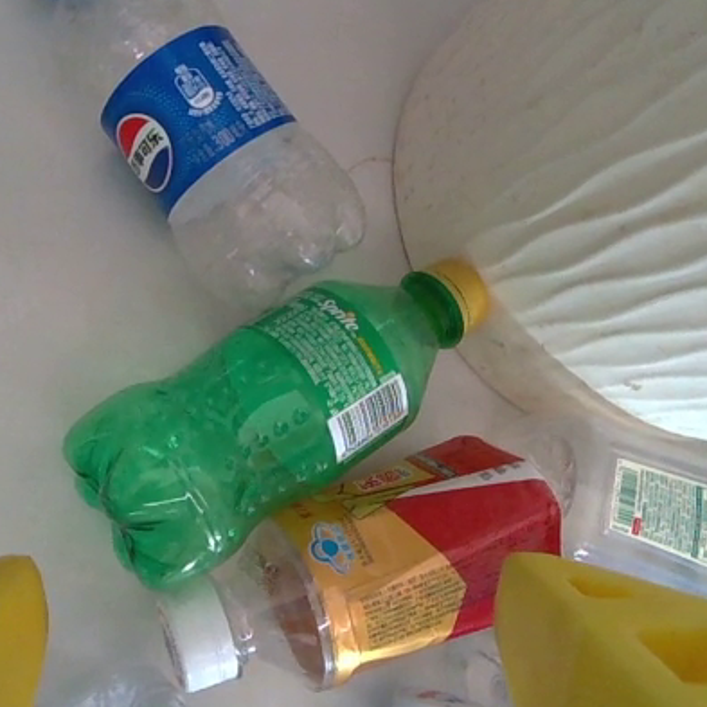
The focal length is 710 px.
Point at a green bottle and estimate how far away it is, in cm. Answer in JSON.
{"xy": [249, 418], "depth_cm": 20.9}
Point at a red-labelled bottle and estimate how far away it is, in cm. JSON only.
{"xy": [402, 554], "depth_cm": 21.7}
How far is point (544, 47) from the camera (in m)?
0.220
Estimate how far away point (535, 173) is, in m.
0.227
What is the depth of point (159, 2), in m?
0.234
